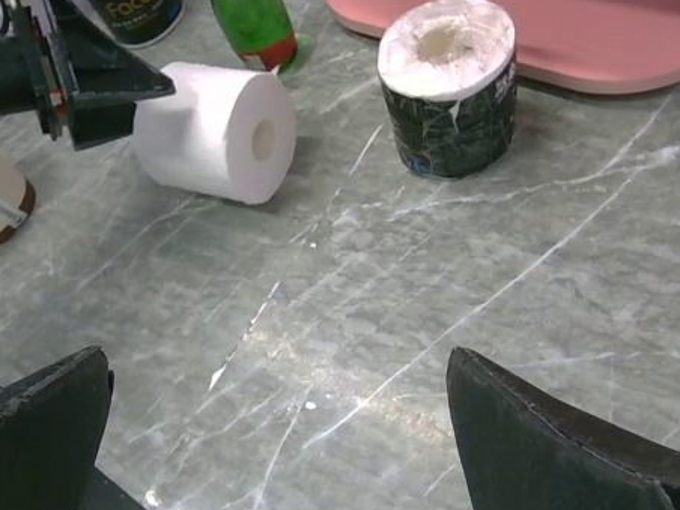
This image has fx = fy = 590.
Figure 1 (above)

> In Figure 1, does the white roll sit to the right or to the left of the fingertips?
left
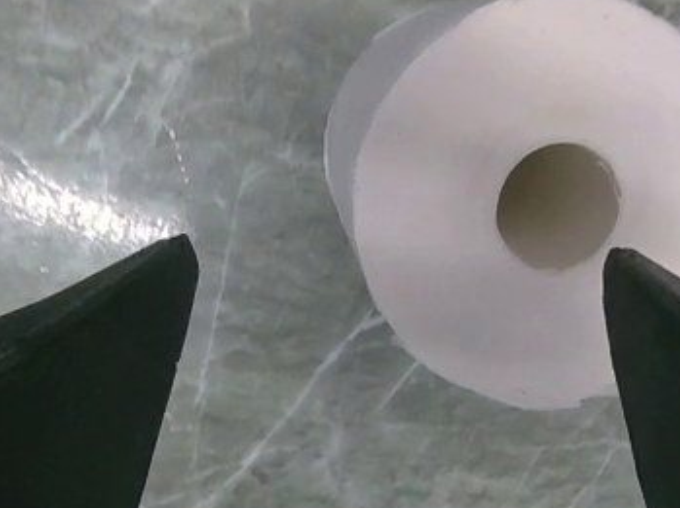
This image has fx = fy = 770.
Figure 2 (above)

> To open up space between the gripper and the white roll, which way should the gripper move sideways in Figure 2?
left
